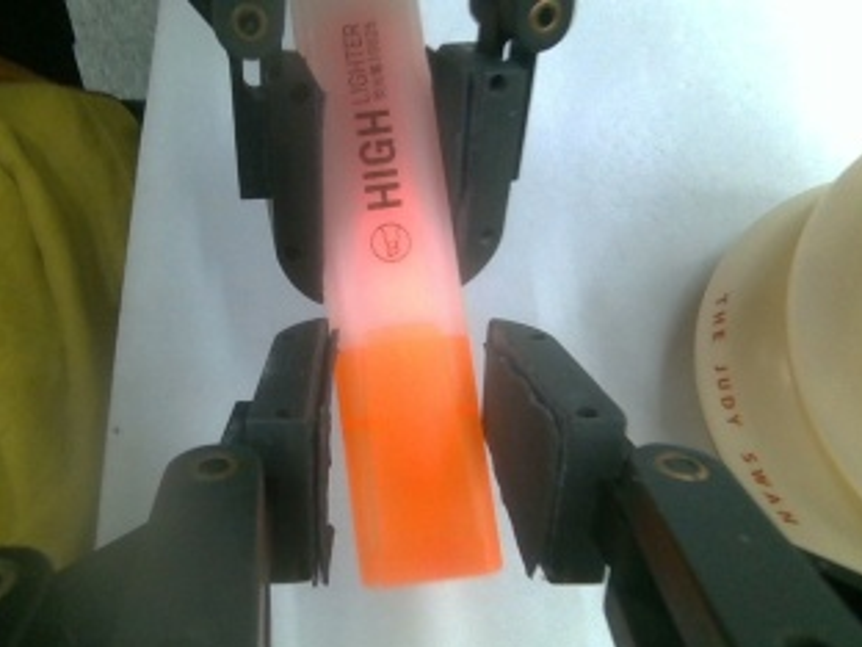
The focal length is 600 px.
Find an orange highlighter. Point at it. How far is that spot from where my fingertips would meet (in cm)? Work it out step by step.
Where the fingertips would meet: pixel (403, 366), depth ≈ 11.2 cm
Orange highlighter: pixel (415, 452), depth ≈ 8.2 cm
Ahead = object depth - fingertip depth = 8.2 - 11.2 = -3.0 cm
Right of the fingertips ≈ -0.1 cm
Down from the fingertips ≈ 1.0 cm
Straight-line distance = √(ahead² + right² + down²) = √((-3.0)² + (-0.1)² + 1.0²) = 3.2 cm
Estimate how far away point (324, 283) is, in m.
0.091
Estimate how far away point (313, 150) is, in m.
0.084
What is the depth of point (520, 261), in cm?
16.6
